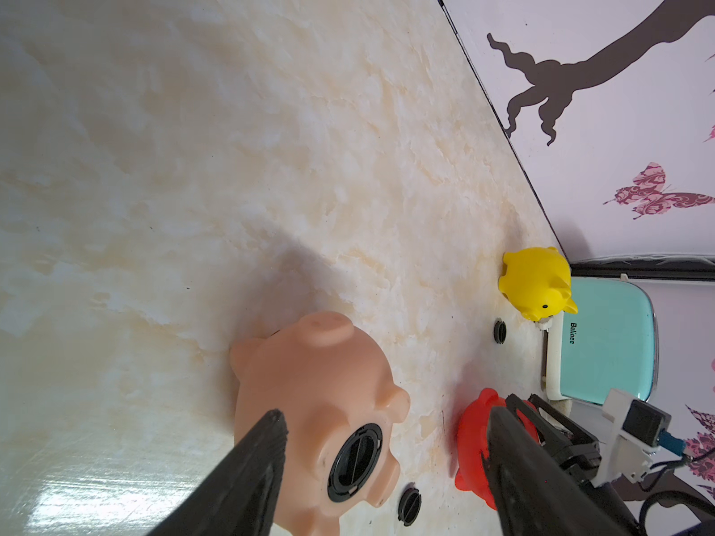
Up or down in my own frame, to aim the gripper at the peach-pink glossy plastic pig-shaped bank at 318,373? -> Down
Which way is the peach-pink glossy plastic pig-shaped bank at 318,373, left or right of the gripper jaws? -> Left
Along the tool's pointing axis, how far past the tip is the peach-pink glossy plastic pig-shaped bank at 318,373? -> 0.060 m
